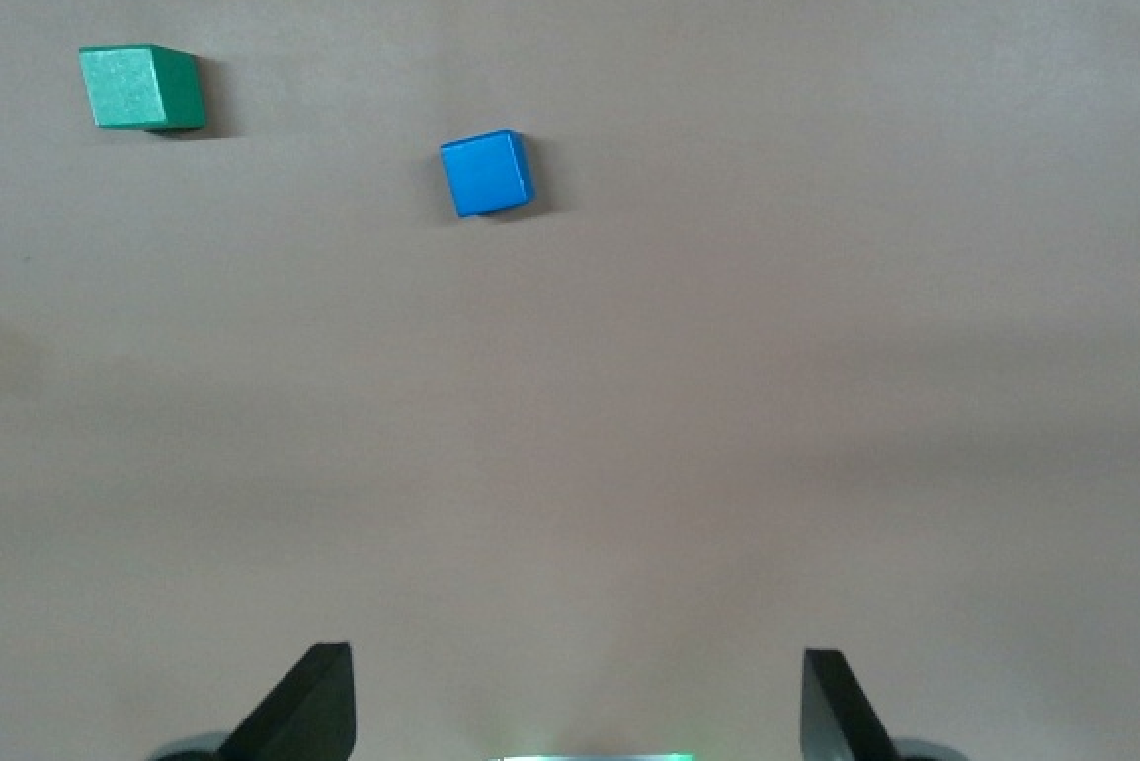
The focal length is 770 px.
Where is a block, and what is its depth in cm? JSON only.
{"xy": [143, 87], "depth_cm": 49.9}
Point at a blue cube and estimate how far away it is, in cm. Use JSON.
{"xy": [488, 176], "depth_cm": 52.2}
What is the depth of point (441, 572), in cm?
65.8
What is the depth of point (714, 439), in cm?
62.4
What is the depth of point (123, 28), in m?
0.54
